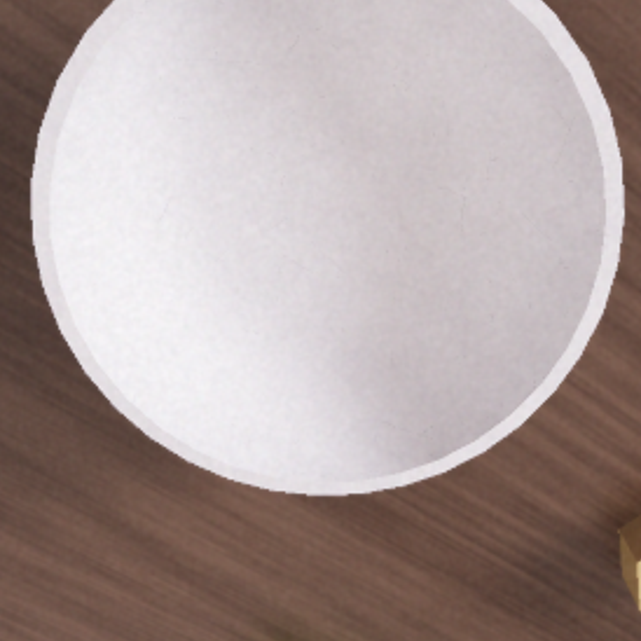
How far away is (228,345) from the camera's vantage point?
173mm

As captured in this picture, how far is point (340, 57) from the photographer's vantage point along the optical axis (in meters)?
0.15

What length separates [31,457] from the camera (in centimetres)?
19.2

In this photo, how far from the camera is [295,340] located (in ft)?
0.58

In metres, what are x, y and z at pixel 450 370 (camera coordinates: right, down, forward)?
(0.027, 0.011, 0.169)

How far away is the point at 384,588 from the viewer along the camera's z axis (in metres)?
0.21

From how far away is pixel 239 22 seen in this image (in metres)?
0.15

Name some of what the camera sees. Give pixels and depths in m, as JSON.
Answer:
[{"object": "bowl", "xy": [328, 202], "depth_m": 0.165}]

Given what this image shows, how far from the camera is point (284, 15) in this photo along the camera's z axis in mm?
148

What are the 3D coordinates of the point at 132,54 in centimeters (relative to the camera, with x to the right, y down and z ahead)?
(-3.1, -4.3, 14.1)

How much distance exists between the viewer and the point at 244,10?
145 mm
